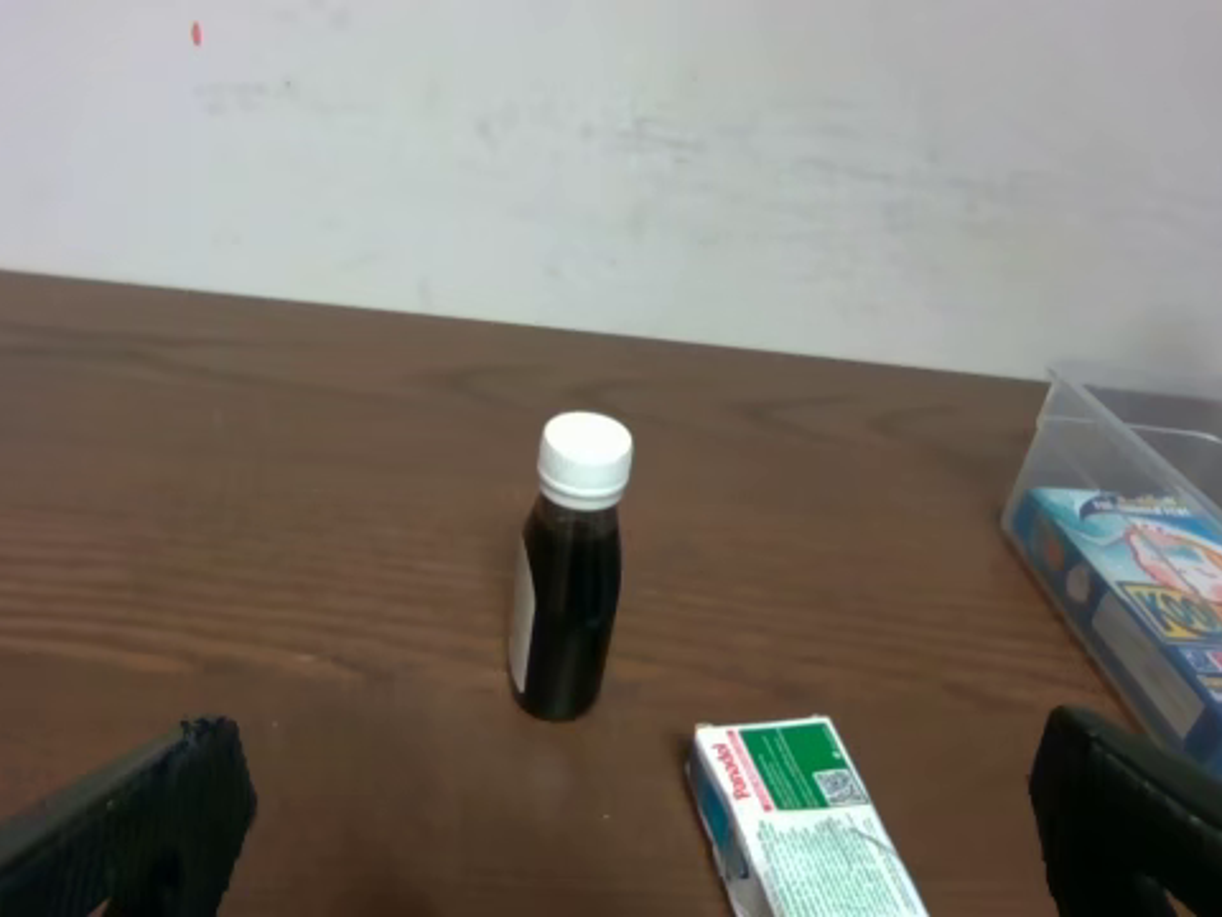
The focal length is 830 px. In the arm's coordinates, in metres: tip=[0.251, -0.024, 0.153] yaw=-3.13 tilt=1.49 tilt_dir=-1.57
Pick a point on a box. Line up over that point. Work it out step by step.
Box: at (805, 854)
Where the gripper would land: below the picture
Offset right in the picture ≈ 0.079 m
Offset up in the picture ≈ 0.084 m
Picture right, in the arm's axes = (cos(yaw), sin(yaw)) = (cos(-3.13), sin(-3.13)) = (-1.000, -0.012)
Picture up, in the arm's axes = (-sin(yaw), cos(yaw)) = (0.012, -1.000)
Move = offset right × picture right + offset up × picture up = 0.079 × (-1.000, -0.012) + 0.084 × (0.012, -1.000) = (-0.078, -0.085) m
Goal = tip + move = (0.251, -0.024) + (-0.078, -0.085) = (0.173, -0.109) m
Length of the move = √((-0.078)² + (-0.085)²) = 0.115 m
Already lined up (within 0.02 m)? 0.115 ≥ 0.02, so no
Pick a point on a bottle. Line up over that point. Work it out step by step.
Bottle: at (568, 571)
Where the gripper would land: below the picture
Offset right in the picture ≈ 0.000 m
Offset up in the picture ≈ 0.154 m
Picture right, in the arm's axes = (cos(yaw), sin(yaw)) = (cos(-3.13), sin(-3.13)) = (-1.000, -0.012)
Picture up, in the arm's axes = (-sin(yaw), cos(yaw)) = (0.012, -1.000)
Move = offset right × picture right + offset up × picture up = 0.000 × (-1.000, -0.012) + 0.154 × (0.012, -1.000) = (0.002, -0.154) m
Goal = tip + move = (0.251, -0.024) + (0.002, -0.154) = (0.253, -0.178) m
Length of the move = √(0.002² + (-0.154)²) = 0.154 m
Already lined up (within 0.02 m)? 0.154 ≥ 0.02, so no
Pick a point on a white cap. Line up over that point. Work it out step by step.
White cap: at (584, 457)
Where the gripper would land: below the picture
Offset right in the picture ≈ -0.001 m
Offset up in the picture ≈ 0.159 m
Picture right, in the arm's axes = (cos(yaw), sin(yaw)) = (cos(-3.13), sin(-3.13)) = (-1.000, -0.012)
Picture up, in the arm's axes = (-sin(yaw), cos(yaw)) = (0.012, -1.000)
Move = offset right × picture right + offset up × picture up = -0.001 × (-1.000, -0.012) + 0.159 × (0.012, -1.000) = (0.003, -0.159) m
Goal = tip + move = (0.251, -0.024) + (0.003, -0.159) = (0.254, -0.183) m
Length of the move = √(0.003² + (-0.159)²) = 0.159 m
Already lined up (within 0.02 m)? 0.159 ≥ 0.02, so no
